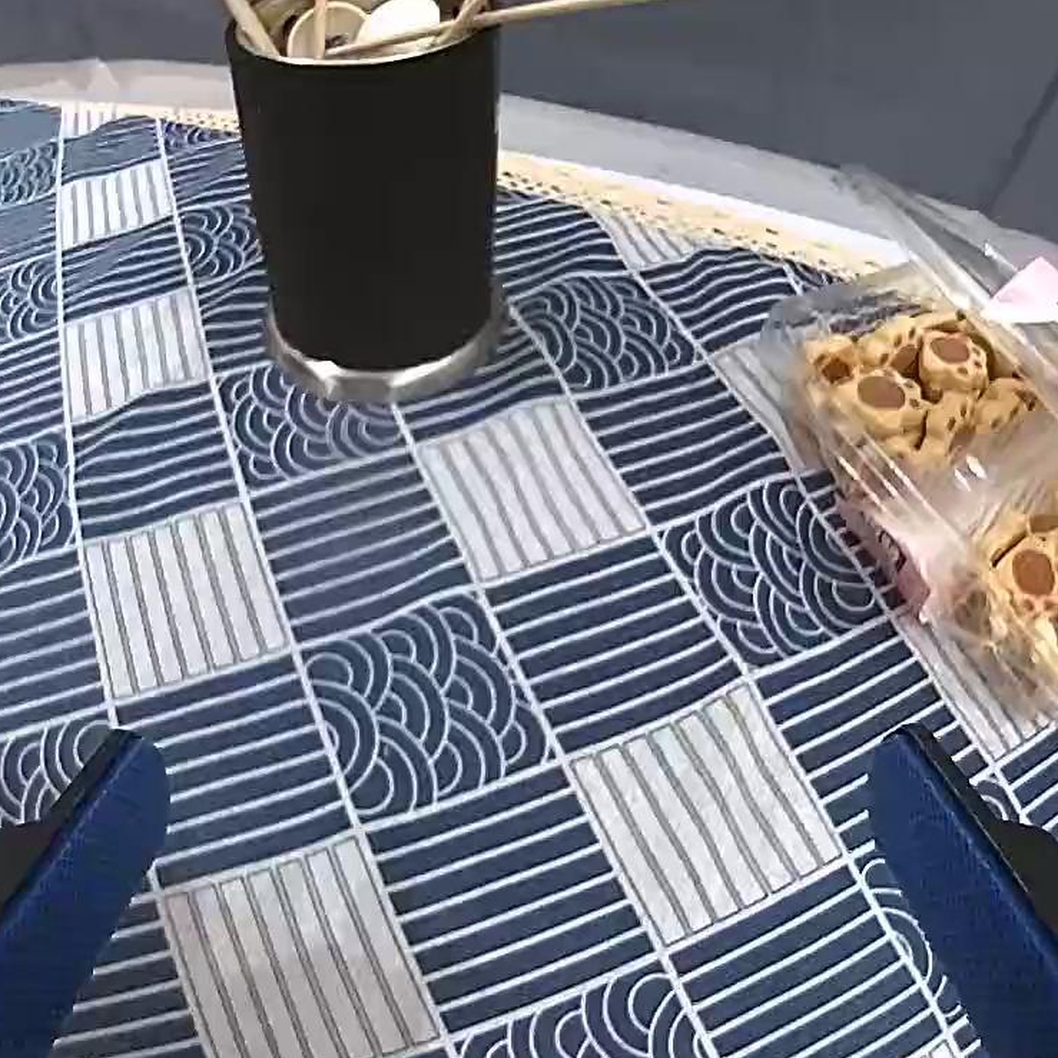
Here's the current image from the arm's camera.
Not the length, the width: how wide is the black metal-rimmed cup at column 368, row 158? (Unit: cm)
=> 9.7
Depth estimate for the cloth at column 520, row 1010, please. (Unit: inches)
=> 9.4
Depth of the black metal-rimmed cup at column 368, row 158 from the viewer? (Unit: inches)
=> 11.7
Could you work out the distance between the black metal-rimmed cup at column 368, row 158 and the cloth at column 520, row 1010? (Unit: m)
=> 0.290
